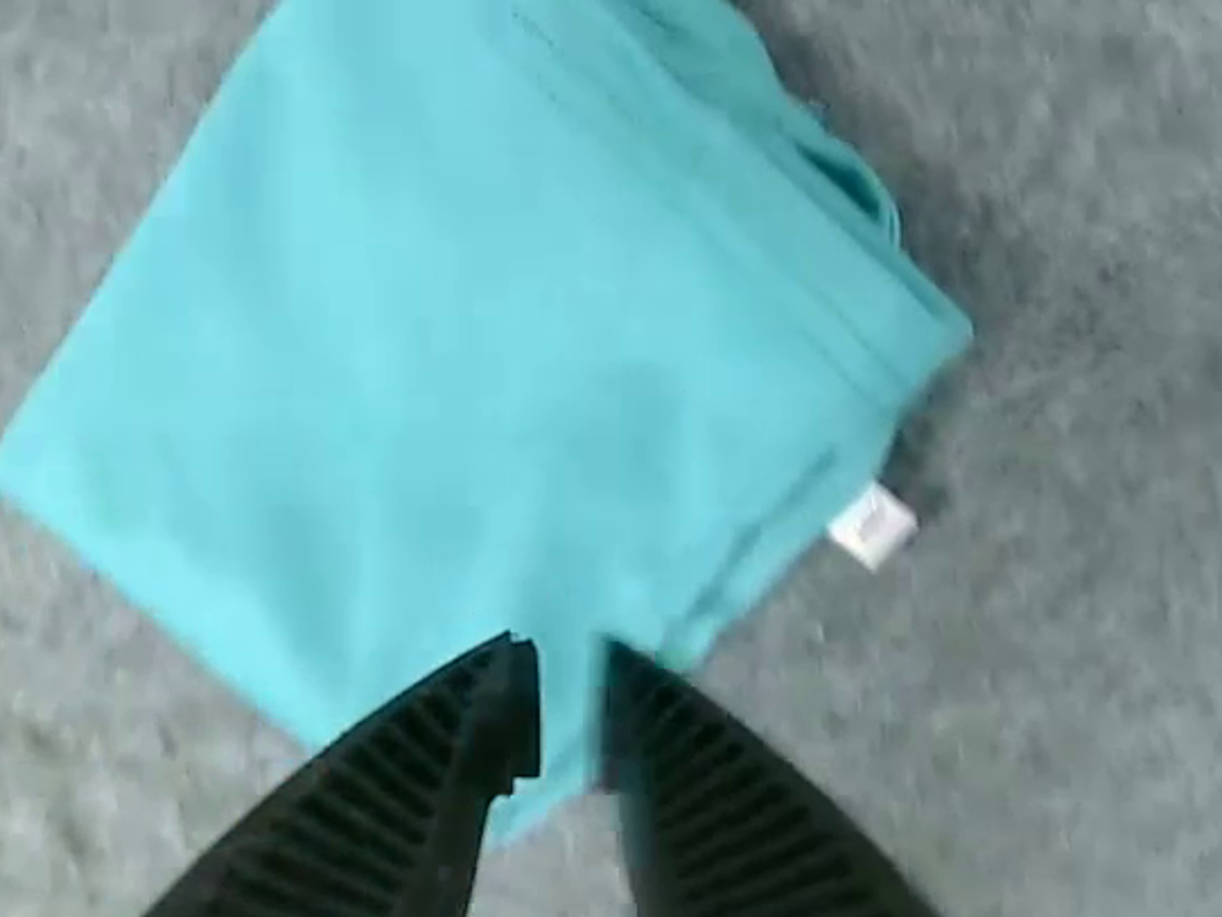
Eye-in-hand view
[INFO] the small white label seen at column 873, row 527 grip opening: 14 millimeters
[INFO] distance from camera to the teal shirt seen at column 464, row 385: 201 millimeters
